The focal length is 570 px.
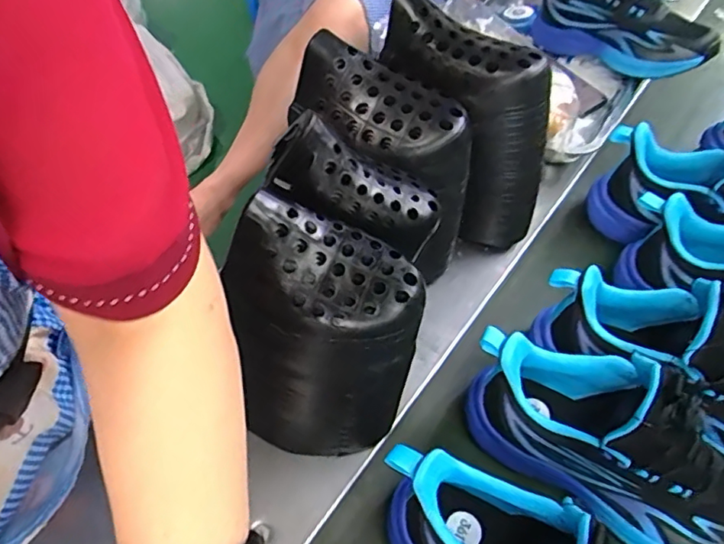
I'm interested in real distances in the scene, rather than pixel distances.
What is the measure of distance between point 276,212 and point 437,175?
0.164 metres

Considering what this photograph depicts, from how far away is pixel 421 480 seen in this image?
372 mm

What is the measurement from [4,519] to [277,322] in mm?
211

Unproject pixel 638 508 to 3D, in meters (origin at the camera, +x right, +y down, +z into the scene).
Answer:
(0.208, 0.178, 0.426)

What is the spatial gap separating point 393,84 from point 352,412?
26.5 centimetres

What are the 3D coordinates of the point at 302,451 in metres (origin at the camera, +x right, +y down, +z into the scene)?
(-0.048, 0.147, 0.461)

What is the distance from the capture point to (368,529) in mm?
462

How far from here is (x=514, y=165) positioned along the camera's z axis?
498mm

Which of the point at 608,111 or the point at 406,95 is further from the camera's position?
the point at 608,111

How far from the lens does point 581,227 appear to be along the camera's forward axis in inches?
25.48

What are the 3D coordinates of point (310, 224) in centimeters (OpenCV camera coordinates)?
(-3.3, -3.1, 36.2)

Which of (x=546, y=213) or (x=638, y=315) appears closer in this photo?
(x=638, y=315)

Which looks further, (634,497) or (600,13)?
(600,13)

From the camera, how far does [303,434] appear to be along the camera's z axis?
1.463ft

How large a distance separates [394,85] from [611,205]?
302 mm

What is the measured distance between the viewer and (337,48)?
1.538 ft

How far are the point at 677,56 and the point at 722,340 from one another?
398 mm

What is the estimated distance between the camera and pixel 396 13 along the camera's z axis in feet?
1.654

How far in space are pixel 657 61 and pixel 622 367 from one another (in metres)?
0.430

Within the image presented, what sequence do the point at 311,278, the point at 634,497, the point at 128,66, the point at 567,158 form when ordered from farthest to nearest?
1. the point at 567,158
2. the point at 634,497
3. the point at 311,278
4. the point at 128,66

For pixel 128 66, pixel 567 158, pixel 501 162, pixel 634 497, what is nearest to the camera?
pixel 128 66

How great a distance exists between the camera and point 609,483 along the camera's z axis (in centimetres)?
42.4

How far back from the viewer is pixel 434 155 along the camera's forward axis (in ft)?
1.474
